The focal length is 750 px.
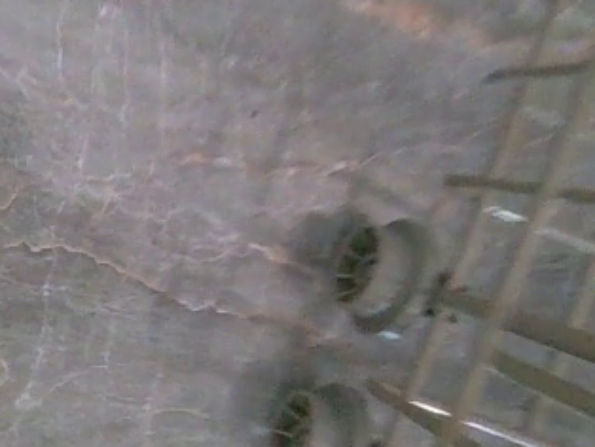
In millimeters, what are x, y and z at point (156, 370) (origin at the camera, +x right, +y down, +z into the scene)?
(-41, 43, 214)

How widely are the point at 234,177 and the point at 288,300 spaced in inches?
1.65

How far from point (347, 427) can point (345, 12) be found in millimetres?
122

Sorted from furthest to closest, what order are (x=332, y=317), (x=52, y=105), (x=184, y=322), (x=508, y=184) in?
(x=508, y=184), (x=332, y=317), (x=184, y=322), (x=52, y=105)

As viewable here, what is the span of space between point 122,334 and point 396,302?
79 millimetres

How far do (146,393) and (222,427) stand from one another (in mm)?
27

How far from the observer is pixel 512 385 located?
26.9cm

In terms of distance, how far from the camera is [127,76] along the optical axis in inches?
7.97

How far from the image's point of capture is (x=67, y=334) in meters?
0.203

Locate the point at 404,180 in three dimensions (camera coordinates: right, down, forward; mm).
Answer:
(33, -13, 242)

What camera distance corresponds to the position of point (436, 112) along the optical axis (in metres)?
0.244

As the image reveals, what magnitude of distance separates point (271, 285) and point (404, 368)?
57 mm

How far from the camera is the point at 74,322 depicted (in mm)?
203

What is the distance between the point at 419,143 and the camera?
0.243 m

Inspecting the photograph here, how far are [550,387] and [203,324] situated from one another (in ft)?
0.440

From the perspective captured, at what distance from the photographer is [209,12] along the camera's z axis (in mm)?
210

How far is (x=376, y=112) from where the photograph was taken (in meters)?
0.235

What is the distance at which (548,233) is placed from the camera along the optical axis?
265 mm

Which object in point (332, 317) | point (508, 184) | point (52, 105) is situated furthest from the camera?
point (508, 184)

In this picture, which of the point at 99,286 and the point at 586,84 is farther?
the point at 586,84

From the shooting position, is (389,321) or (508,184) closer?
(389,321)

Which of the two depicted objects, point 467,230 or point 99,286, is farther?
point 467,230

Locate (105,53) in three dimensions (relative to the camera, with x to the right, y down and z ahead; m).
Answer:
(-0.052, -0.046, 0.199)
